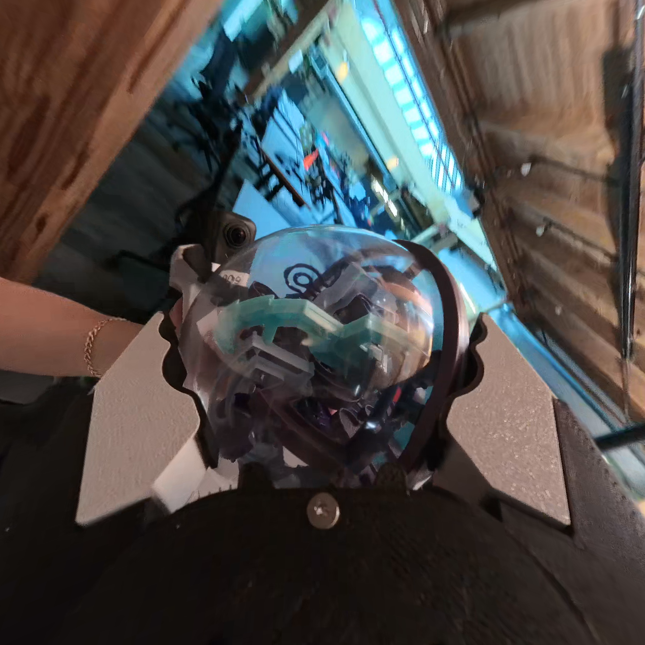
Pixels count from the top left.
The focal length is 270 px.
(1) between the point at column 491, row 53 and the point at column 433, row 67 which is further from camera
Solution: point at column 433, row 67
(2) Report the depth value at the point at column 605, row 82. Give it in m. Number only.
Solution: 2.42
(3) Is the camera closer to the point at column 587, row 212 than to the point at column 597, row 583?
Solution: Nope.
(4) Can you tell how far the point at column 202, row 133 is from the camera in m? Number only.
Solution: 3.39
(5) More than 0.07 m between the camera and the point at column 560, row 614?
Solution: Nope.
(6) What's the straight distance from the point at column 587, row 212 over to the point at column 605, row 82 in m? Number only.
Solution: 1.66
